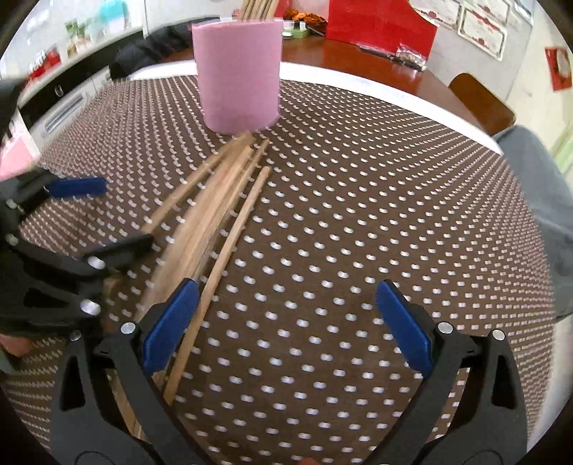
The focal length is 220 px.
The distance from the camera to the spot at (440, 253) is 14 cm.
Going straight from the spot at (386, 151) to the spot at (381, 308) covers 15 cm.
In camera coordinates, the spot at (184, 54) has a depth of 42 cm.
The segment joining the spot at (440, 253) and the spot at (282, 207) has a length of 12 cm.
